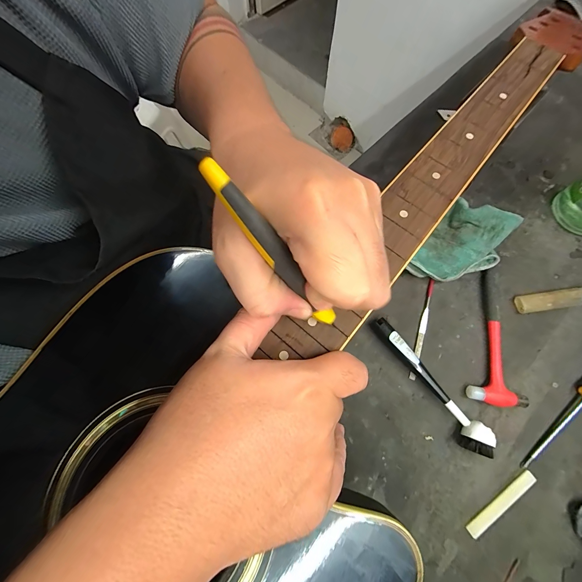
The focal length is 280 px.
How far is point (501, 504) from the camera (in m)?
0.256
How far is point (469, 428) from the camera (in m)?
0.269
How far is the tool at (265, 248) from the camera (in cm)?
15.3
